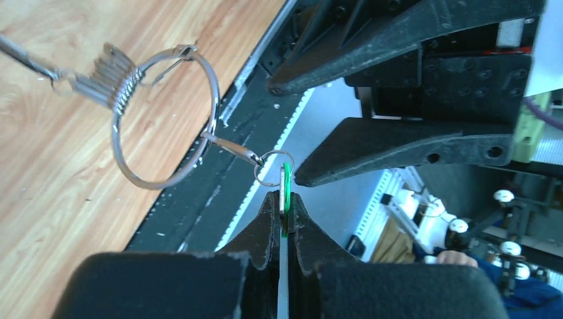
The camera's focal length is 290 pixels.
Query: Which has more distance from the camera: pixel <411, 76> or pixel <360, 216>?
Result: pixel <360, 216>
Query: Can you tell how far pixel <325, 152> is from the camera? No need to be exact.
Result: around 172 mm
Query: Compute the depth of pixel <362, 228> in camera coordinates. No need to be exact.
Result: around 701 mm
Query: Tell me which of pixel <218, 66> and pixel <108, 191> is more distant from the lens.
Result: pixel <218, 66>
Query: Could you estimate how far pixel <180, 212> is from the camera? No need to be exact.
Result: around 383 mm
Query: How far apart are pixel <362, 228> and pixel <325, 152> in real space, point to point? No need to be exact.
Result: around 578 mm
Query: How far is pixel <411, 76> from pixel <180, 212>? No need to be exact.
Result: around 326 mm
